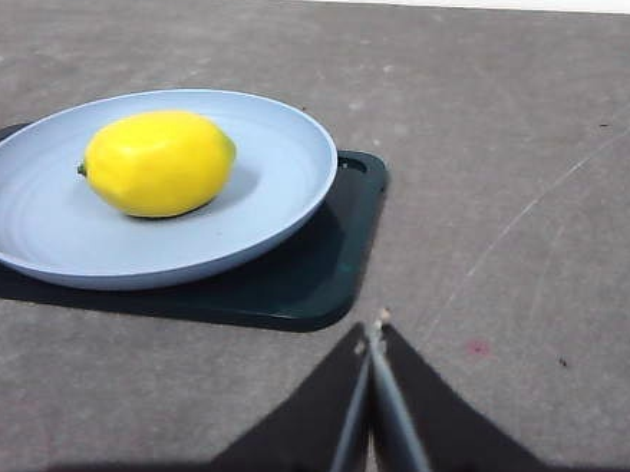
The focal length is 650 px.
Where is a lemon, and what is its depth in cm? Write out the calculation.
Location: (161, 162)
Opposite edges: (82, 164), (231, 164)
Apparent span = 231 - 82 = 149 px
True span ≈ 7.4 cm
Depth = focal length × true span / apparent span = 650 × 7.4 / 149 = 32.3 cm
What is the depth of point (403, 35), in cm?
65.1
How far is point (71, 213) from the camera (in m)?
0.36
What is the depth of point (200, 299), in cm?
30.6
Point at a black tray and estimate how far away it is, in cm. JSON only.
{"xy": [300, 287], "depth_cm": 31.4}
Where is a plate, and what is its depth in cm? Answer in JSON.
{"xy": [26, 208], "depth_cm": 35.9}
